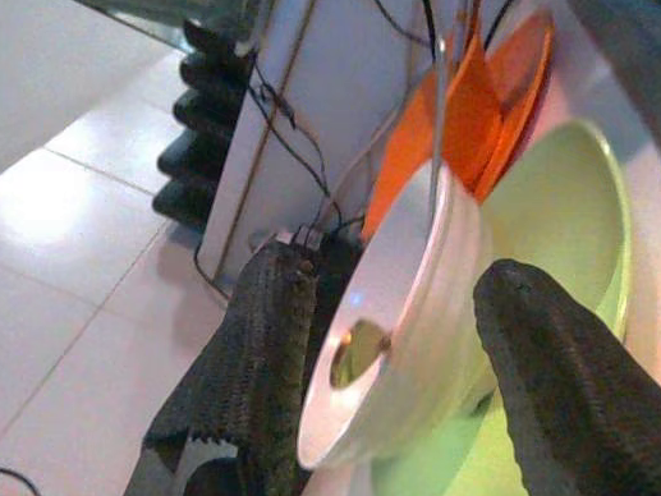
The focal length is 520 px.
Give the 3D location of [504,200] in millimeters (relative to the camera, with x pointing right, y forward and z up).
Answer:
(97, 282, 26)

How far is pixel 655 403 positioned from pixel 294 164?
640 millimetres

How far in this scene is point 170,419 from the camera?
64mm

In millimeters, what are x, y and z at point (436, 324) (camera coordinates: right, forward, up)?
(37, 179, -27)

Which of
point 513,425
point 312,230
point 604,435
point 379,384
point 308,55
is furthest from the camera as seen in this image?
point 312,230

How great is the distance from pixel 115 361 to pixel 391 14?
0.597m

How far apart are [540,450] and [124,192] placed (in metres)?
0.998

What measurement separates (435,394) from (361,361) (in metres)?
0.094

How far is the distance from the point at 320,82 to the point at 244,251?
330 mm

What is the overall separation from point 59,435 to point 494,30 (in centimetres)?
69.9

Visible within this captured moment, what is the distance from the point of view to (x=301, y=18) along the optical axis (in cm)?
55.1

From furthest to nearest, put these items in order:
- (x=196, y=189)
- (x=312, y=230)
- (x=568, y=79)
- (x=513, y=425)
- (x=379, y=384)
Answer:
(x=196, y=189) > (x=312, y=230) > (x=568, y=79) > (x=379, y=384) > (x=513, y=425)

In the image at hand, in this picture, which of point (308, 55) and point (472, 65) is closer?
point (472, 65)

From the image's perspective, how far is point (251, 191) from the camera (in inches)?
28.91

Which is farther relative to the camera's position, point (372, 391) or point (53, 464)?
point (53, 464)

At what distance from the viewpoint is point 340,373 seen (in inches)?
11.22

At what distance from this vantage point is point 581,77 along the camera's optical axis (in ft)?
0.950

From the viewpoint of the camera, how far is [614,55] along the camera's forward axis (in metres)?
0.261

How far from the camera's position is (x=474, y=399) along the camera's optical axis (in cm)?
20.8

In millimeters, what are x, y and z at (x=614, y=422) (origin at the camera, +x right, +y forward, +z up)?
(34, 59, -21)

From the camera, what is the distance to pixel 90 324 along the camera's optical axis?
78.2 cm

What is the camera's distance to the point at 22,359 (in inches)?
28.39
